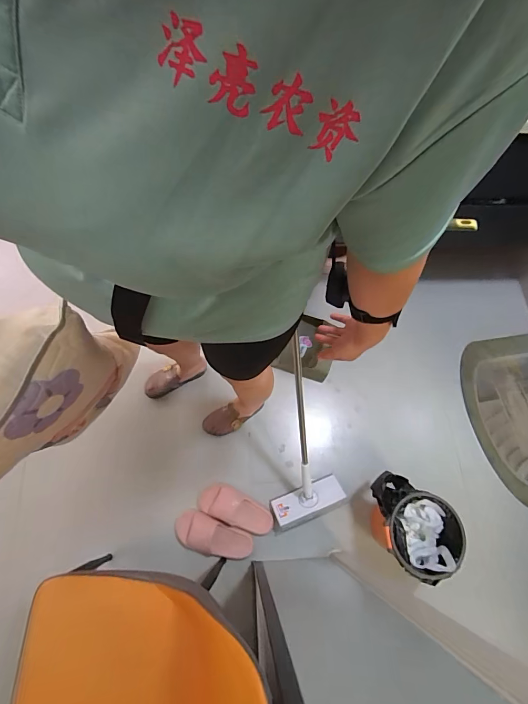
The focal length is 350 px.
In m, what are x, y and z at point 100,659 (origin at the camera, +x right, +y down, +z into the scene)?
(-0.340, 0.638, 0.733)

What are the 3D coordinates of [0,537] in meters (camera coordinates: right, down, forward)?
(-0.832, 0.586, 1.116)

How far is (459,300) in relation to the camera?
1.540m

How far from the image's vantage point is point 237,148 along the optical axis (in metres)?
0.162

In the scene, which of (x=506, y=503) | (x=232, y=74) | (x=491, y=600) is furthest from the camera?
(x=506, y=503)

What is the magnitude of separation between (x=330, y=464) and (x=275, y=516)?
0.270 metres

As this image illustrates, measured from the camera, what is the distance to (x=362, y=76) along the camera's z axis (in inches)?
5.36

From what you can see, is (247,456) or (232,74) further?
(247,456)

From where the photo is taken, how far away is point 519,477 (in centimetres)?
129.8

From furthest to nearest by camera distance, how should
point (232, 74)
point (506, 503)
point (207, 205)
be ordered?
point (506, 503)
point (207, 205)
point (232, 74)

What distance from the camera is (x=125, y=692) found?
0.707 m

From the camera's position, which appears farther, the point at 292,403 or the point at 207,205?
the point at 292,403

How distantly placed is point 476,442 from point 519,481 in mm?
187

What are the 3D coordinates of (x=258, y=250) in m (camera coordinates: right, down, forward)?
(-0.003, -0.057, 0.198)

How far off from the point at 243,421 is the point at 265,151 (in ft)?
3.888

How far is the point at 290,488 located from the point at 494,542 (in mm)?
713

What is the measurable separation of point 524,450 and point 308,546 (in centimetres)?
88.5

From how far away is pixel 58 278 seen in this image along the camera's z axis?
346 millimetres

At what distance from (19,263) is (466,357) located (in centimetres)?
153.6

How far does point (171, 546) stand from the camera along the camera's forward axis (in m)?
1.396

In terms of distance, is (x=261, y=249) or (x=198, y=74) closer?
(x=198, y=74)

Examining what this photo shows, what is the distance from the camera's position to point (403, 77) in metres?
0.132

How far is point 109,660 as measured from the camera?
28.88 inches
